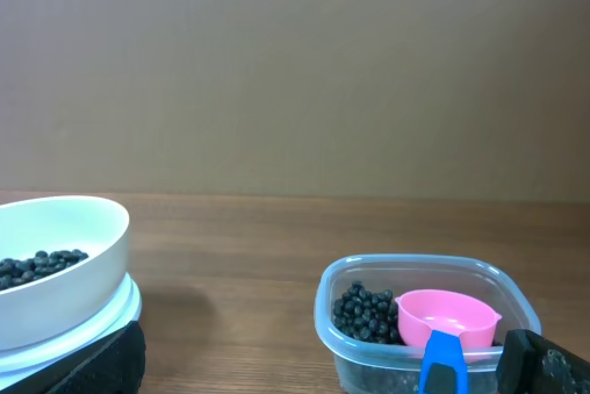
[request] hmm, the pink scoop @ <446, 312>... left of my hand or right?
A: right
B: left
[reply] A
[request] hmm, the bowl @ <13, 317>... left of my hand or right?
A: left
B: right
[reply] A
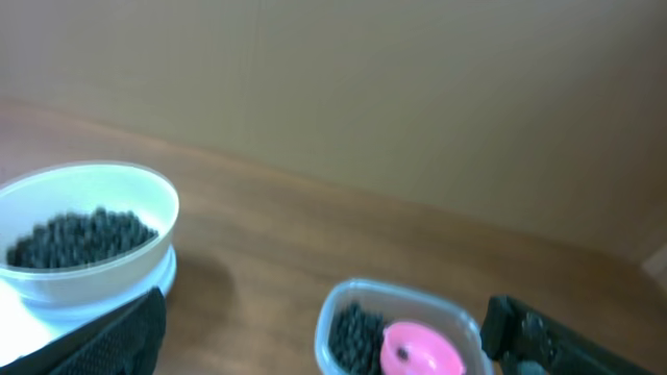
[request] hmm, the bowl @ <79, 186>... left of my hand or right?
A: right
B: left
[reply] B
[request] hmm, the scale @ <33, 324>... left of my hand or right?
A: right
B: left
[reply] B
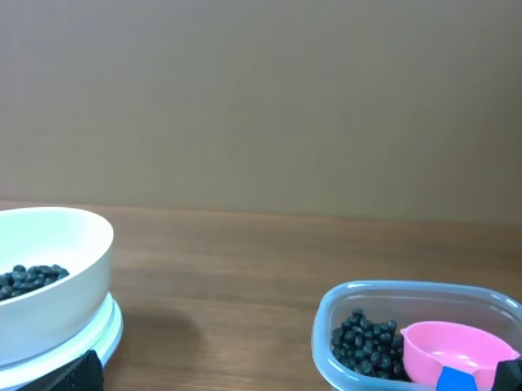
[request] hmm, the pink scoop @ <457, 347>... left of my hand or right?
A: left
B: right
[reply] B
